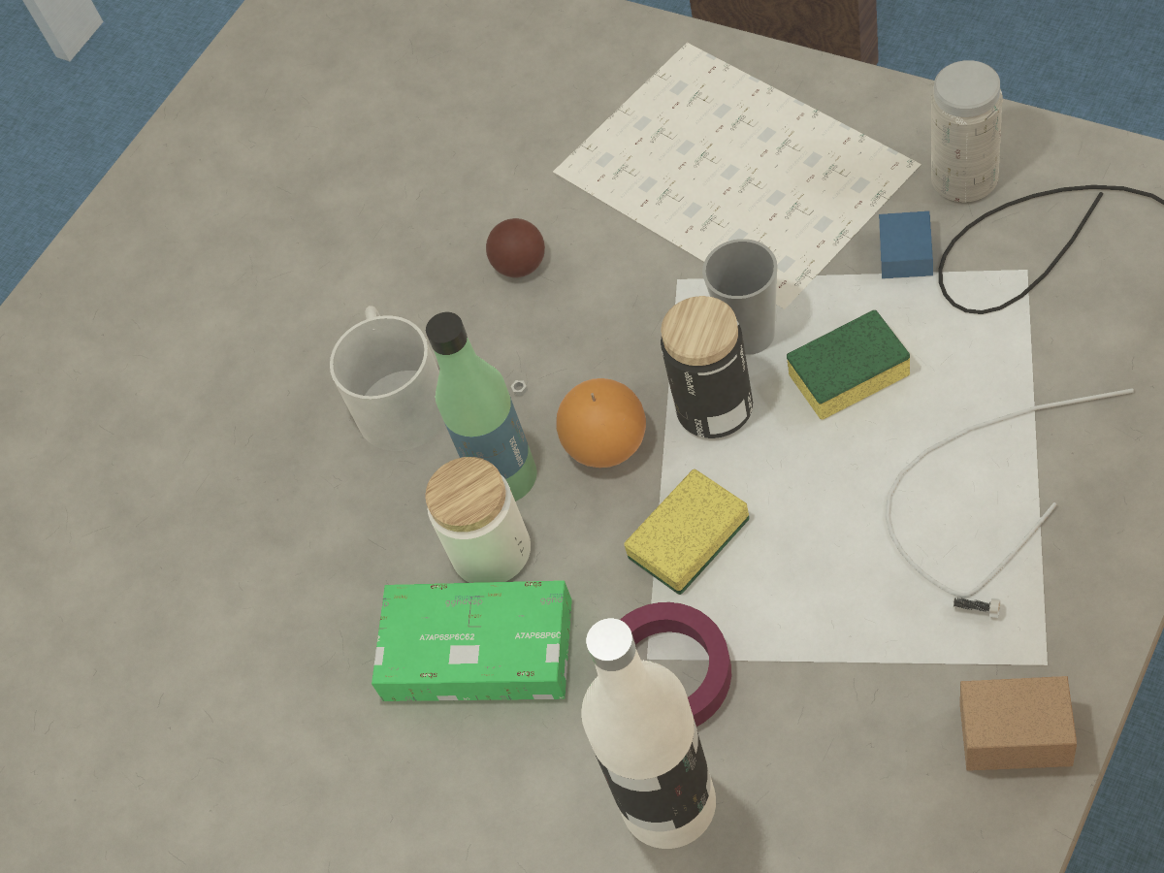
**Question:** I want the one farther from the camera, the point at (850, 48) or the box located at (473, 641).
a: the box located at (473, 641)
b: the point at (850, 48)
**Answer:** b

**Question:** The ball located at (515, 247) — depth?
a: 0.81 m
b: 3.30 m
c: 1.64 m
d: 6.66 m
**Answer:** c

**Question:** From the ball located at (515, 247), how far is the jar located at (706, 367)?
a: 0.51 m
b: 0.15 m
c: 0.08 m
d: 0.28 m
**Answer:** d

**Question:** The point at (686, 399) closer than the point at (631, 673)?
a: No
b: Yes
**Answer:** a

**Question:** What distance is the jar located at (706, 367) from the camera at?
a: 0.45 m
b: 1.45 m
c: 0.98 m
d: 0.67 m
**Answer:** b

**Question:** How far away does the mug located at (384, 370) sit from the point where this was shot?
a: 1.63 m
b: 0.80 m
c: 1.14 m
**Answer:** a

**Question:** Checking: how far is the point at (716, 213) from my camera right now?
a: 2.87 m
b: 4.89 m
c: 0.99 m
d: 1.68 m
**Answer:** d

